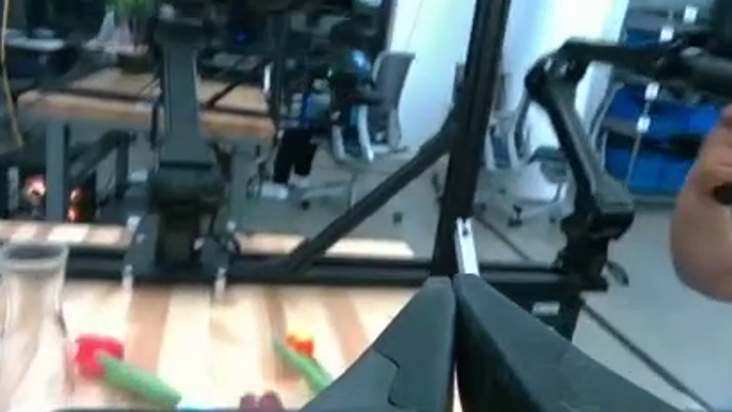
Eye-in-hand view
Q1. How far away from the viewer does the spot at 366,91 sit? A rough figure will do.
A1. 1.93 m

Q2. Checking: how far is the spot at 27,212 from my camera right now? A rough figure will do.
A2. 2.30 m

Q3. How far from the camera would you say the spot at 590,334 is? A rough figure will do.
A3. 2.61 m

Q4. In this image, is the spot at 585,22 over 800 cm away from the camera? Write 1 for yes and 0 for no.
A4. 0

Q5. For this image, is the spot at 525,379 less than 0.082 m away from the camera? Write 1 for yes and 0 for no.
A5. 1

